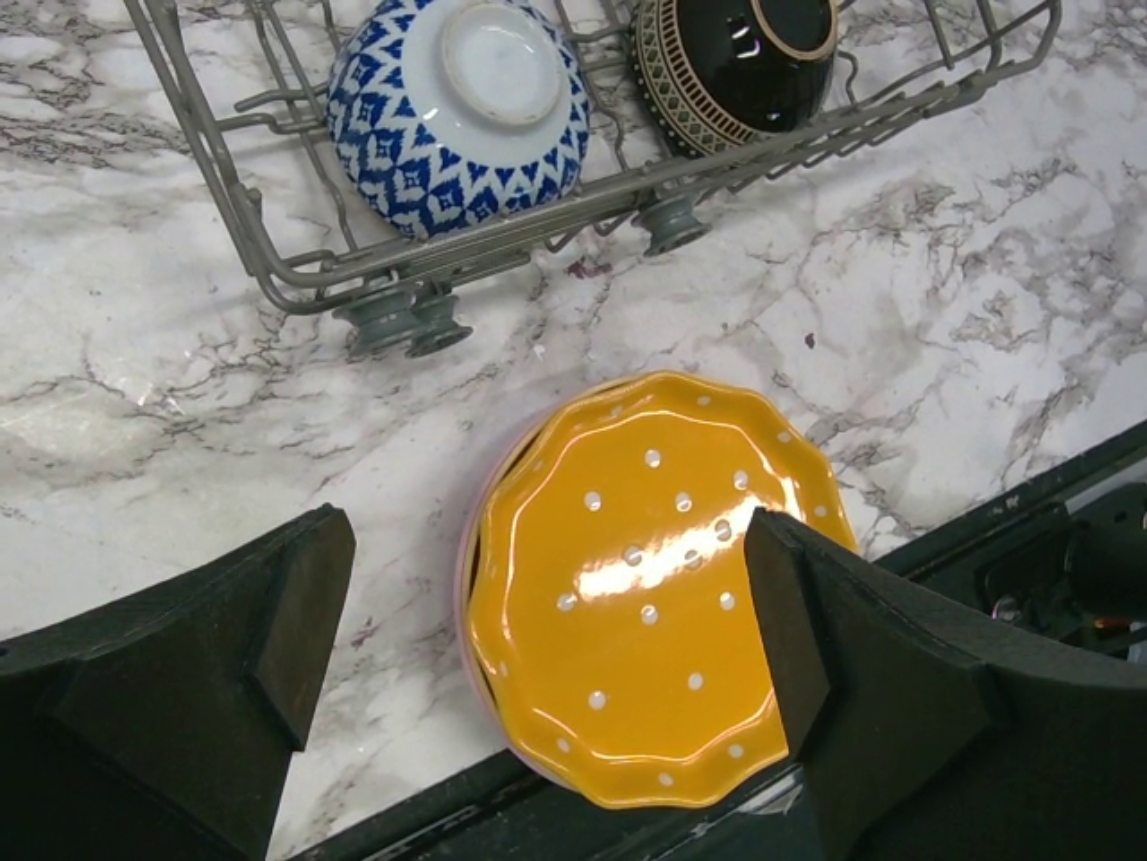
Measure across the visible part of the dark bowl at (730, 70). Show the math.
True size ≈ 9.5 cm
Edge pixels: (638, 78), (830, 78)
Size in pixels = 830 − 638 = 192 px
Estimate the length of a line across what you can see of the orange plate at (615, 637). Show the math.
True size ≈ 18.9 cm
Edge pixels: (582, 792), (715, 385)
Size in pixels = √((715 − 582)² + (792 − 385)²) = 428 px
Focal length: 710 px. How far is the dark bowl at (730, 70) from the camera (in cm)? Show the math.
Distance = focal length × true size / size in pixels = 710 × 9.5 / 192 = 35.1 cm
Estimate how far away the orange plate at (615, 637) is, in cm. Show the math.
Distance = focal length × true size / size in pixels = 710 × 18.9 / 428 = 31.4 cm
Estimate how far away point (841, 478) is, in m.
0.420
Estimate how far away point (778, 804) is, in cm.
38.6
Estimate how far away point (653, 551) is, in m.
0.329
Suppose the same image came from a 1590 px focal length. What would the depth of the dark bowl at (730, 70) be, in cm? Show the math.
Distance = focal length × true size / size in pixels = 1590 × 9.5 / 192 = 78.7 cm
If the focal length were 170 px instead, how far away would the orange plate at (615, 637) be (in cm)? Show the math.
Distance = focal length × true size / size in pixels = 170 × 18.9 / 428 = 7.5 cm
